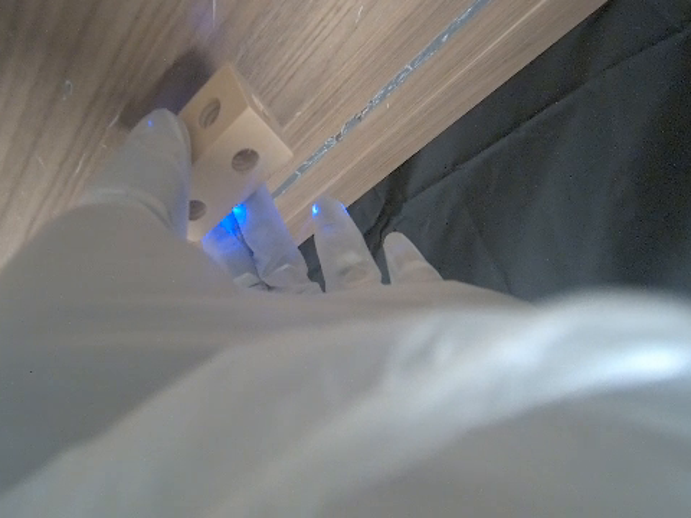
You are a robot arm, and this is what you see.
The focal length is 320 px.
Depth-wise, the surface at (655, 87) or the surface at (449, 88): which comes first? surface at (449, 88)
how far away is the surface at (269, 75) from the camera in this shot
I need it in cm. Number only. 17
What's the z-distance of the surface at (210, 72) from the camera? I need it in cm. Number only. 14
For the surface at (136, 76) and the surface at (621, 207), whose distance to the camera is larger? surface at (621, 207)
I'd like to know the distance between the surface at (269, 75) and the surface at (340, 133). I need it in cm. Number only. 13
